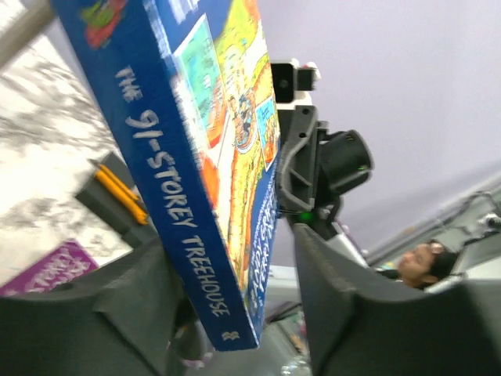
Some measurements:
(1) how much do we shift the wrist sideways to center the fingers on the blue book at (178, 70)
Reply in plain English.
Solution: Measured left/right from the fingertips, the blue book at (178, 70) sits 0.013 metres to the left.
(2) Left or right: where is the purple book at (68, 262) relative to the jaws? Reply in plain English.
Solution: From the hand's current position, the purple book at (68, 262) is to the left.
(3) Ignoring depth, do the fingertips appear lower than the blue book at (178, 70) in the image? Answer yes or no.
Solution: Yes.
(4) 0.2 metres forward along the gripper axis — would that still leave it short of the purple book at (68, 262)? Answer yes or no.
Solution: no
